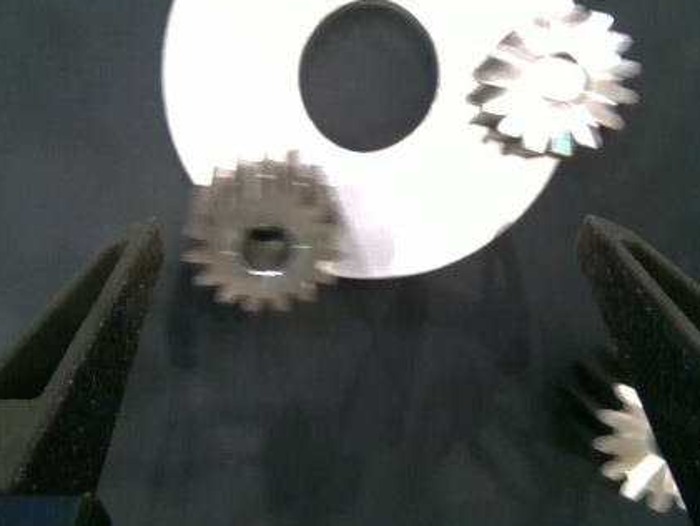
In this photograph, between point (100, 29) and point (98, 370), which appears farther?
point (100, 29)

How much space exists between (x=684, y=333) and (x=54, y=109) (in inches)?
7.88

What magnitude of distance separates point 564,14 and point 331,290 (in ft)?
0.37

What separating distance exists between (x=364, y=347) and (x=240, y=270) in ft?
0.23

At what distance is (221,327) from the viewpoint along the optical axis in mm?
200

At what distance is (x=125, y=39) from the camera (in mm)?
185

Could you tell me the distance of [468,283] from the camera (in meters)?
0.20

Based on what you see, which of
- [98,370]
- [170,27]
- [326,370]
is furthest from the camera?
[326,370]

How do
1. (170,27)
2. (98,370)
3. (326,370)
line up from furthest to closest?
(326,370), (170,27), (98,370)

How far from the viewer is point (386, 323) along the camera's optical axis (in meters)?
0.20

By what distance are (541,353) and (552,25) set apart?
0.367 feet

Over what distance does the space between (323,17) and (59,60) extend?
0.10 meters

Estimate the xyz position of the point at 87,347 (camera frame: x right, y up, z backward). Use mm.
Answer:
(-42, -14, -84)

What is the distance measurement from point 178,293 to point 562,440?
0.15 metres

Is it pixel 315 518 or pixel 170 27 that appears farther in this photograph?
pixel 315 518

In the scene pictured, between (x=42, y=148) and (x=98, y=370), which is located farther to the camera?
(x=42, y=148)

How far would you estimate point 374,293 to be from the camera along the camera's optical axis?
0.651ft

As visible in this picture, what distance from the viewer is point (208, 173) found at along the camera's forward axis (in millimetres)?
187

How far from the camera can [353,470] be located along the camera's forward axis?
0.683 ft

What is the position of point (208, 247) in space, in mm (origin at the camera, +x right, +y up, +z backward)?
(-39, 4, -147)

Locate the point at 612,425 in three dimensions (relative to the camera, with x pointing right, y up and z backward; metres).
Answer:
(0.084, -0.052, -0.179)

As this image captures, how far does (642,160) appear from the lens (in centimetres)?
19.3

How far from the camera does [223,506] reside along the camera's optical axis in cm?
21.0
